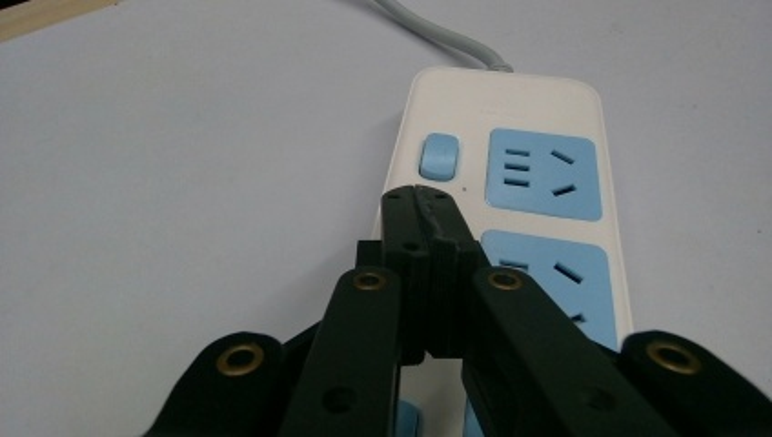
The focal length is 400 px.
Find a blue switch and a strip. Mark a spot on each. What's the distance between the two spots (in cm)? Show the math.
Blue switch: at (439, 157), depth ≈ 12.9 cm
Strip: at (508, 110), depth ≈ 14.3 cm
Difference in the image plane ≈ 3.3 cm
Depth difference = 14.3 − 12.9 = 1.4 cm
Straight-line distance = √(difference in the image plane² + depth difference²) = √(3.3² + 1.4²) = 3.6 cm
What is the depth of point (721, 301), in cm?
13.0
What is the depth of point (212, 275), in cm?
14.3
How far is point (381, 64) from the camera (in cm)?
20.6
